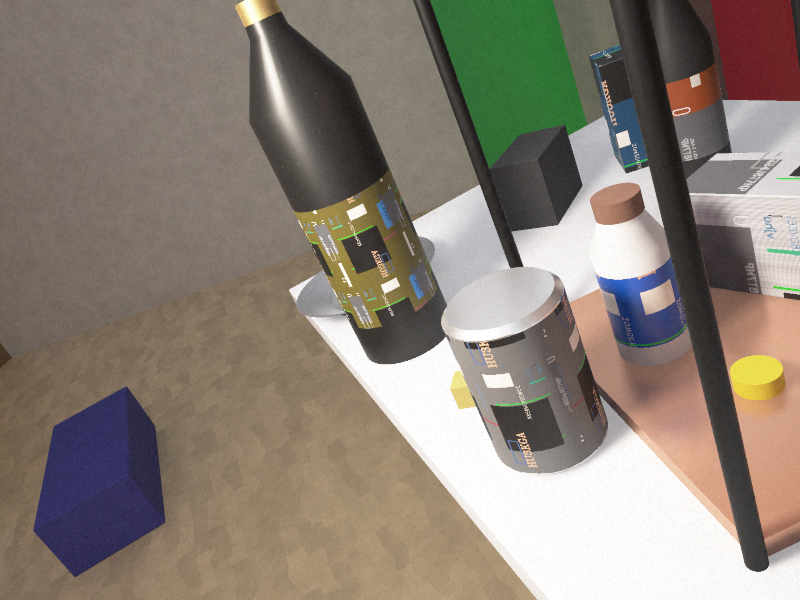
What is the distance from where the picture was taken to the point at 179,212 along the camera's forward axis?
3.56m

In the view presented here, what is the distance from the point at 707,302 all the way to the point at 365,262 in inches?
13.08

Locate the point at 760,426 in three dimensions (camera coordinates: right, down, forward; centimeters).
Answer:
(19.4, 6.8, 35.9)

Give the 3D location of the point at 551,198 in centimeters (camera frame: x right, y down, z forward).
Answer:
(15.7, -10.5, 69.0)

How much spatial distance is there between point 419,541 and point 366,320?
110.1 cm

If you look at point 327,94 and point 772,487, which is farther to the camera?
point 327,94

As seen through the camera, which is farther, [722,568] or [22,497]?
[22,497]

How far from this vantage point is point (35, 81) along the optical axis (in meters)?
3.28

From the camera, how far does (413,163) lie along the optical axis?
3.35 meters

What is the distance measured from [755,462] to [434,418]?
0.22 metres

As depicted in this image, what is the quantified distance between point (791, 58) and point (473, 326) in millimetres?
2686

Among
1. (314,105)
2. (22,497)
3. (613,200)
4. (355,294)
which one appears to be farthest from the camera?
(22,497)

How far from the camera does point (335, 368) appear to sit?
2385mm

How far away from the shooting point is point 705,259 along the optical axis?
18.56 inches

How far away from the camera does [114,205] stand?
140.50 inches

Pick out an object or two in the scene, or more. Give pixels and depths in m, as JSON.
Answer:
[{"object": "cap", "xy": [757, 377], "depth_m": 0.374}, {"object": "bottle", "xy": [637, 278], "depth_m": 0.404}]

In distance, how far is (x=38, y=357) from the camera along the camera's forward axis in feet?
12.77

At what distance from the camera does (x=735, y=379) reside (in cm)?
37.9
